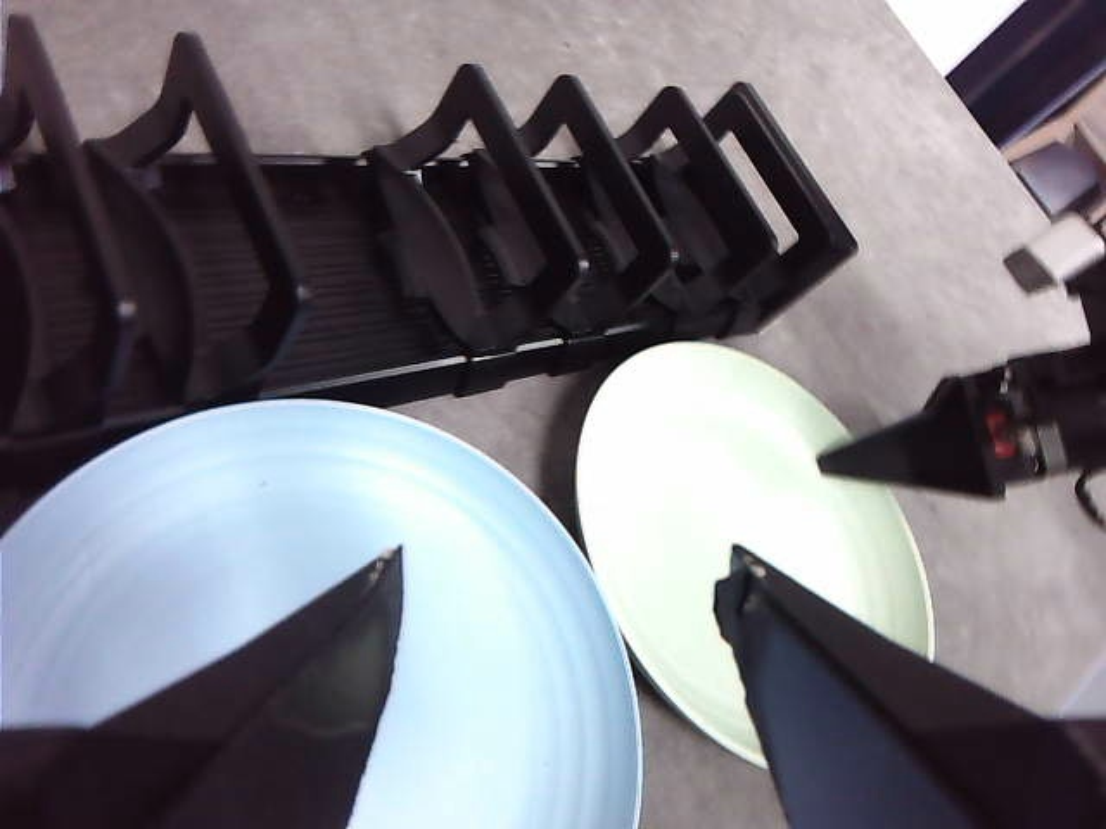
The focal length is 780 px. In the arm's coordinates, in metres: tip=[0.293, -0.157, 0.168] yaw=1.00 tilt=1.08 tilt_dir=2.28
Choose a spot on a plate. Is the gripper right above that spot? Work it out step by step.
Plate: at (225, 517)
Going straight down, the gripper lands at: (325, 801)
Offset right in the picture: about -0.050 m
Offset up in the picture: about 0.080 m
Picture right, in the arm's axes = (cos(yaw), sin(yaw)) = (cos(1.00), sin(1.00)) = (0.540, 0.841)
Picture up, in the arm's axes = (-sin(yaw), cos(yaw)) = (-0.841, 0.540)
Move = offset right * picture right + offset up * picture up = -0.050 * (0.540, 0.841) + 0.080 * (-0.841, 0.540) = (-0.094, 0.001) m
Goal = tip + move = (0.293, -0.157) + (-0.094, 0.001) = (0.199, -0.156) m
Length of the move = sqrt((-0.094)^2 + 0.001^2) = 0.094 m
Lined up (within 0.02 m)? 0.094 >= 0.02, so no
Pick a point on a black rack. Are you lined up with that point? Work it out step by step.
Black rack: at (389, 275)
Going straight down, the gripper lands at: (325, 801)
Offset right in the picture: about -0.015 m (measured parallel to the ground, though from here the point appears right of the landing spot)
Offset up in the picture: about 0.202 m
Picture right, in the arm's axes = (cos(yaw), sin(yaw)) = (cos(1.00), sin(1.00)) = (0.540, 0.841)
Picture up, in the arm's axes = (-sin(yaw), cos(yaw)) = (-0.841, 0.540)
Move = offset right * picture right + offset up * picture up = -0.015 * (0.540, 0.841) + 0.202 * (-0.841, 0.540) = (-0.178, 0.096) m
Goal = tip + move = (0.293, -0.157) + (-0.178, 0.096) = (0.115, -0.061) m
Length of the move = sqrt((-0.178)^2 + 0.096^2) = 0.202 m
Lined up (within 0.02 m)? 0.202 >= 0.02, so no
